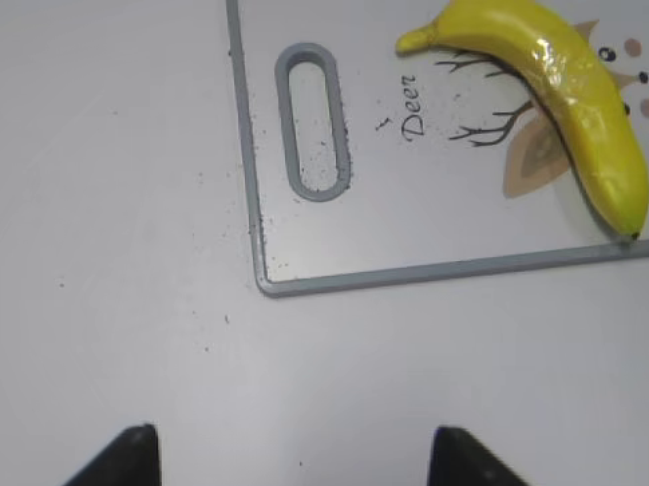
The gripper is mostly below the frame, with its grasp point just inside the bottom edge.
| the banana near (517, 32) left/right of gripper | right |
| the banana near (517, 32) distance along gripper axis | 324mm |
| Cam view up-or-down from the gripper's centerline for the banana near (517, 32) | up |
